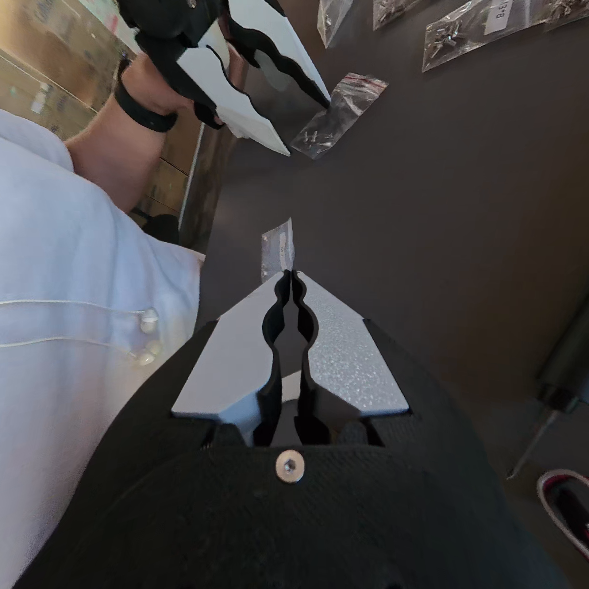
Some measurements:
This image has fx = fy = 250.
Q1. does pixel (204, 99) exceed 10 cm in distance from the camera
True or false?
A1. true

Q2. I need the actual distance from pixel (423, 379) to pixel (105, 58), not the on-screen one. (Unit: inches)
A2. roughly 119.3 in

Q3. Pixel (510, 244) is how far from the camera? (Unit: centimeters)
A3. roughly 12.0 cm

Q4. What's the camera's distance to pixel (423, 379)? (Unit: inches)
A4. roughly 2.9 in

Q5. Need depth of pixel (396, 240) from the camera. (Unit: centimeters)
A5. roughly 15.0 cm

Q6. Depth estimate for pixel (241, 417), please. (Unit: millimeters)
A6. roughly 67 mm

